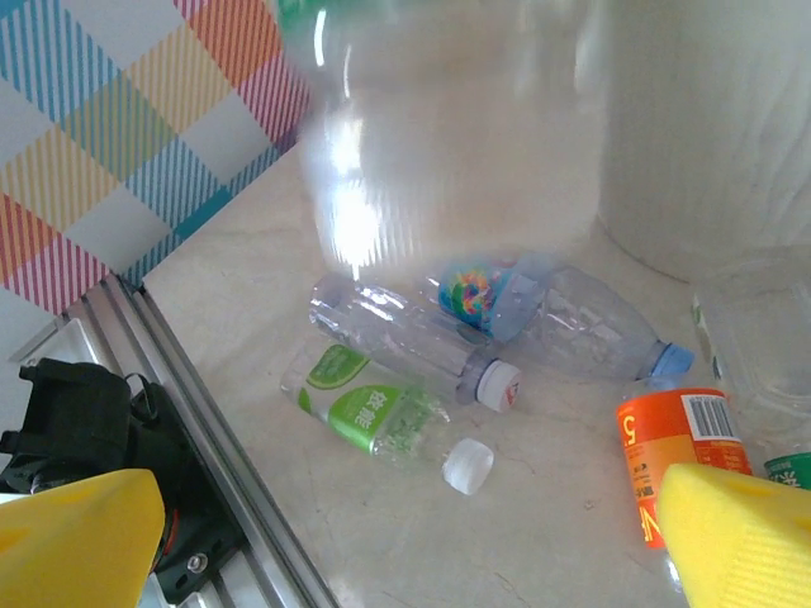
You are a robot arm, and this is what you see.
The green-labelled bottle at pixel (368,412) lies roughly twenty-four centimetres from the fingertips.
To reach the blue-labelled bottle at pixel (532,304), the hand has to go right.
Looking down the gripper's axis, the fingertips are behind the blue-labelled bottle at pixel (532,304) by twenty-three centimetres.
